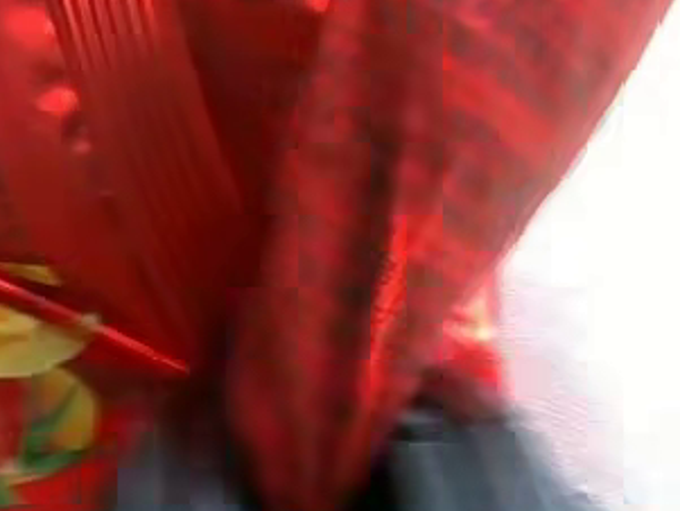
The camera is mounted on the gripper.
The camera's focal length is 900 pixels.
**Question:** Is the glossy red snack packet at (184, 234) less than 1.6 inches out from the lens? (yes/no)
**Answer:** No.

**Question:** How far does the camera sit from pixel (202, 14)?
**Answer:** Roughly 2.8 inches.

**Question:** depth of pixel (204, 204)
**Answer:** Roughly 3.1 inches.

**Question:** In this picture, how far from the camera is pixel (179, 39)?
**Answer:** Roughly 2.8 inches.

